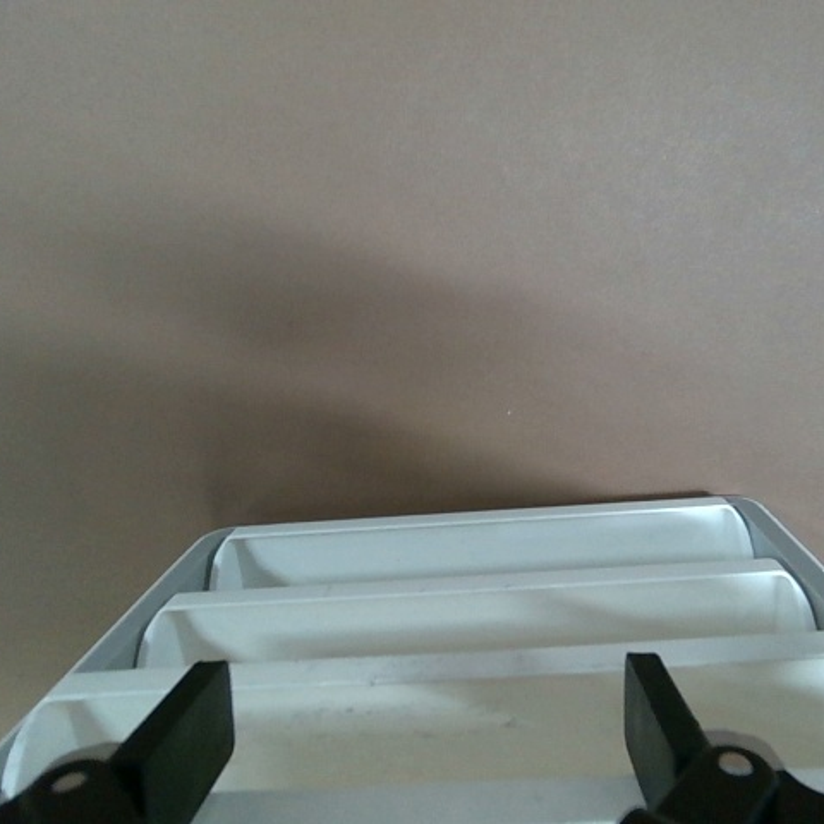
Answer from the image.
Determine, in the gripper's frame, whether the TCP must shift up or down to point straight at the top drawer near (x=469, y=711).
down
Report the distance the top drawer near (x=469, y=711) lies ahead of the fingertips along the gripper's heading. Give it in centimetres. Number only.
3.3
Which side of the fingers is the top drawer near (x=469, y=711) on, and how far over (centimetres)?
right: 0.9
